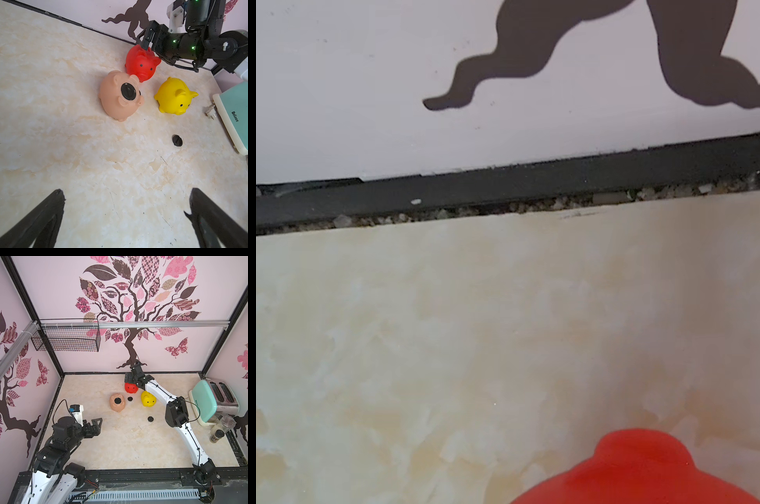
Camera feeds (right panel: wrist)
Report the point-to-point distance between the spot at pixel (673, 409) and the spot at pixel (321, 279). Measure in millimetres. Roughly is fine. The distance is about 187 mm.
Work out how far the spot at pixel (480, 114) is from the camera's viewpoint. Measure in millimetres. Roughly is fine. It's about 274 mm away.
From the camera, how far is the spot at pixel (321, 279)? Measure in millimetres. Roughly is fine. Roughly 290 mm.
